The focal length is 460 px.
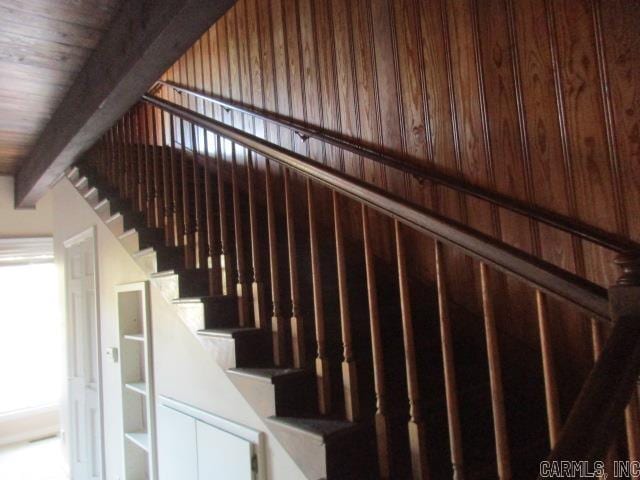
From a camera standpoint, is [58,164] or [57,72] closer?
[57,72]

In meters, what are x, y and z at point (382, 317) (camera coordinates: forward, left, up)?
(2.08, -0.28, -0.35)

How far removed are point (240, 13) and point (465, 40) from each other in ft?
6.36

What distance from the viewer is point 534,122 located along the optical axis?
1779mm

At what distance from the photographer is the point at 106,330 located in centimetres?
339

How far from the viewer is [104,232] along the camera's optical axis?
10.8ft

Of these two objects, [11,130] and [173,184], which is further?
[11,130]

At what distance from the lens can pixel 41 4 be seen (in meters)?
2.07

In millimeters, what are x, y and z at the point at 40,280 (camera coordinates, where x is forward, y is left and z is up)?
(5426, 3327, -482)

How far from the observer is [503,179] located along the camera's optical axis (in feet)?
6.22

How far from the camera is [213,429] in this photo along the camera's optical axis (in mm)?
2096

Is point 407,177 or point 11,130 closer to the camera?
point 407,177

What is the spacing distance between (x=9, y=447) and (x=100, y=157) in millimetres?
3720

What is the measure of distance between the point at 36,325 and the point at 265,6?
4.65 metres

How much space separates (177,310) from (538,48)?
191 cm

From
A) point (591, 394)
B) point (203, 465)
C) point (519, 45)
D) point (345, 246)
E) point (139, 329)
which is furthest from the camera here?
point (139, 329)

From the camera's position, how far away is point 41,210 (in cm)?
498

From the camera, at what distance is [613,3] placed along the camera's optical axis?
1.55 metres

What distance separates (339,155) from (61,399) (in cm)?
384

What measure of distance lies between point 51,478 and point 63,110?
3.37m

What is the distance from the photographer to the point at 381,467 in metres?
1.34

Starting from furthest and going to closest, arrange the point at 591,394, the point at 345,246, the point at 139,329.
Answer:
the point at 139,329, the point at 345,246, the point at 591,394

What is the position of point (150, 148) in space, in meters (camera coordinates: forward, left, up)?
(2.71, 1.01, 0.54)
